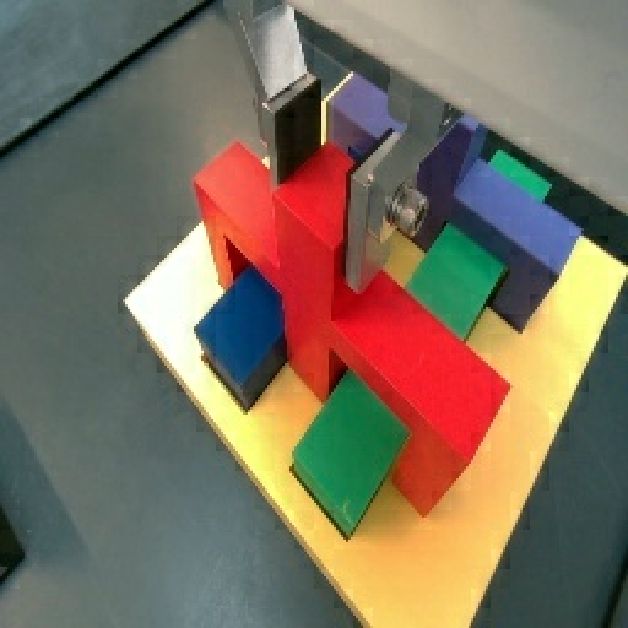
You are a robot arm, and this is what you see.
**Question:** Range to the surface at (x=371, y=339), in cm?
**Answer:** 16 cm

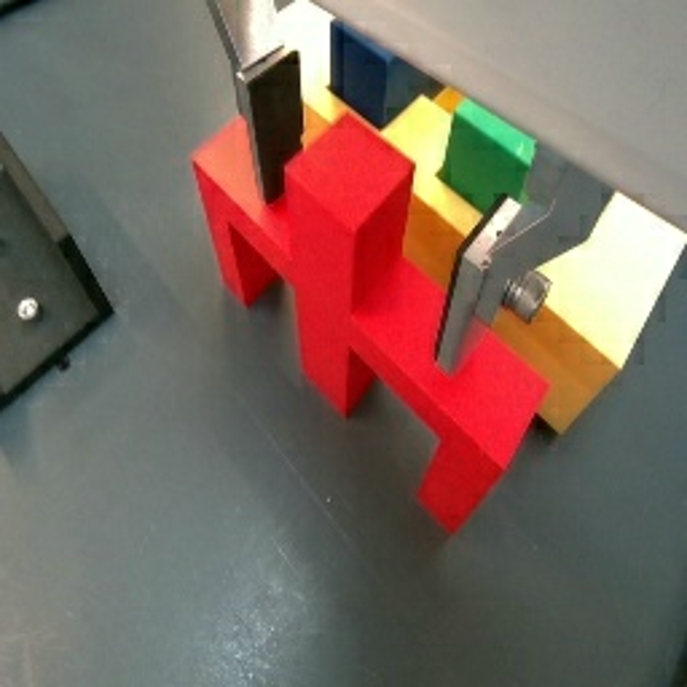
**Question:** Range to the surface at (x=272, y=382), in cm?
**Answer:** 21 cm

